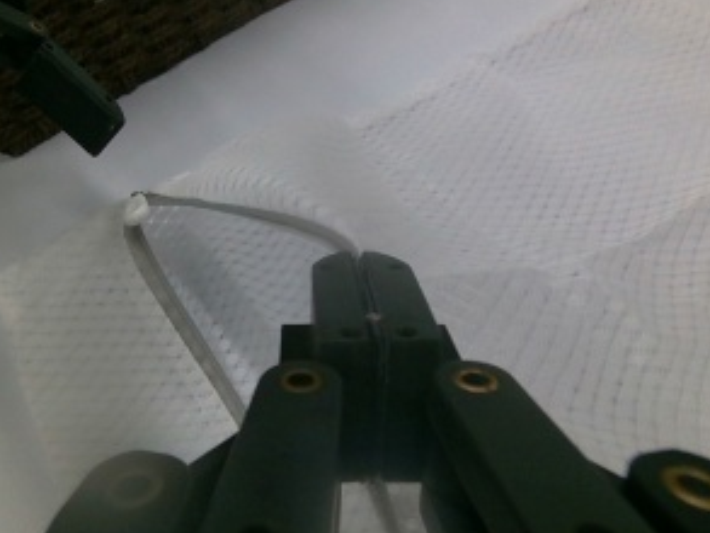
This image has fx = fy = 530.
1. Is the point at x=592, y=190 farther from the camera than the point at x=56, y=420? Return a boolean.
true
2. If you measured from the camera, how much farther would the point at x=536, y=161 be than the point at x=39, y=39? Report lengths in mm.
63 millimetres
3. Which one is closer up, the point at x=527, y=182 or the point at x=236, y=107?
the point at x=527, y=182
4. How far away from the viewer does the point at x=517, y=115 sit? Report lengths in mm.
267 millimetres
